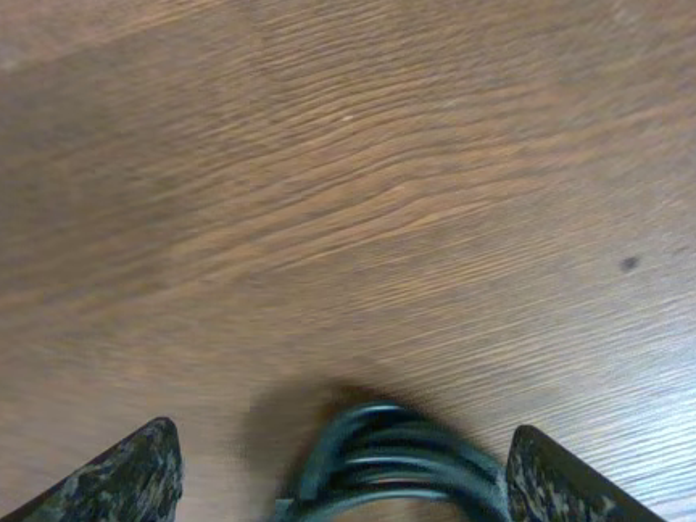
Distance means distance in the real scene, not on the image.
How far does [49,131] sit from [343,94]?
118mm

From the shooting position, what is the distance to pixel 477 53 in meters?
0.201

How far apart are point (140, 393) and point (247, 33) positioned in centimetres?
14.7

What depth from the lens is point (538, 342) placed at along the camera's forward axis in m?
0.198

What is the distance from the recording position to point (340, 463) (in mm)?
192

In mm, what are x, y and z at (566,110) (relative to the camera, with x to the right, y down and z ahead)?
(84, -58, 200)

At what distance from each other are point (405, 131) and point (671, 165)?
10.3 centimetres

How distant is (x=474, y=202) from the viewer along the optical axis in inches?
7.89

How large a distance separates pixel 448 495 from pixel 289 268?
103 millimetres

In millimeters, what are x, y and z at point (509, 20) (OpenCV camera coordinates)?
(63, -93, 201)

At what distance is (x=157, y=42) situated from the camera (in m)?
0.206

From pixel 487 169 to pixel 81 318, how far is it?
0.168m

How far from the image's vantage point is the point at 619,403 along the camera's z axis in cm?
19.7

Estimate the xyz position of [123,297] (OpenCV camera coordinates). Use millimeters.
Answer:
(-88, 14, 205)

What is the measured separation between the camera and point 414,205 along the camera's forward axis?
20.1 centimetres

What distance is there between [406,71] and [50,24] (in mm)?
143

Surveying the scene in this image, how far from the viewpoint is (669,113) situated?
0.198 metres

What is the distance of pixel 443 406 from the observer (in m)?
0.199
